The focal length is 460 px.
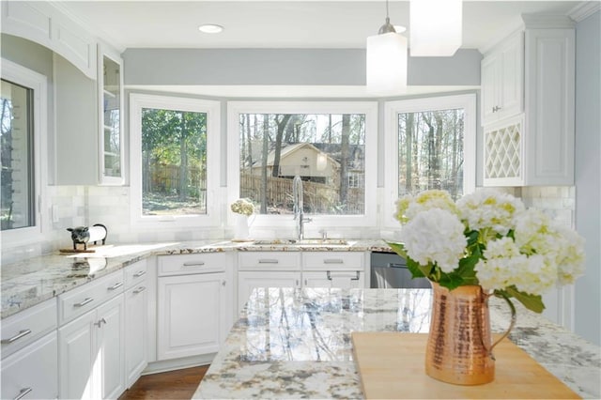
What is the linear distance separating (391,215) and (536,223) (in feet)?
10.4

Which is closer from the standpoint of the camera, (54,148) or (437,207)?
(437,207)

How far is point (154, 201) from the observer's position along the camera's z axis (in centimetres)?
395

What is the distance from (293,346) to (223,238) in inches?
114

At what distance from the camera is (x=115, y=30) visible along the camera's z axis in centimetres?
320

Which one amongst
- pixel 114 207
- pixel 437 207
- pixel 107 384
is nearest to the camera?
pixel 437 207

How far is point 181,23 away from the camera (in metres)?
3.08

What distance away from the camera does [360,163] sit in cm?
421

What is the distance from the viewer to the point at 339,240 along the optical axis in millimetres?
3924

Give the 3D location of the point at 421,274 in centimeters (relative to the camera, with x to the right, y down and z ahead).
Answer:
(26, 16, 100)

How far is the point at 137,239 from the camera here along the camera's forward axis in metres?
3.84

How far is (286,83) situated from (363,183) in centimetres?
118

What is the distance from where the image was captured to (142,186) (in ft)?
12.8

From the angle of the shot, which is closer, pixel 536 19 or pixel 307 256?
pixel 536 19

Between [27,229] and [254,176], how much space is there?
1905 millimetres

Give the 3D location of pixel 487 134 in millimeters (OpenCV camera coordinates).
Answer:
(1450, -505, 3562)

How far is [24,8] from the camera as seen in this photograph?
2.35 m

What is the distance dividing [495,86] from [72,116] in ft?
9.85

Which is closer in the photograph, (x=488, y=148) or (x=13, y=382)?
(x=13, y=382)

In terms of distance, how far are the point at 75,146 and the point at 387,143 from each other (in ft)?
8.28

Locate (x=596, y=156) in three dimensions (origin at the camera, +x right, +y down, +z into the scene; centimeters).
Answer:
(175, -26, 272)

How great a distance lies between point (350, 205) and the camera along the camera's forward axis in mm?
4215

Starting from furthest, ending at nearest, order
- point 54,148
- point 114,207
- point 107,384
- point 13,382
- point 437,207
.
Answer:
point 114,207
point 54,148
point 107,384
point 13,382
point 437,207
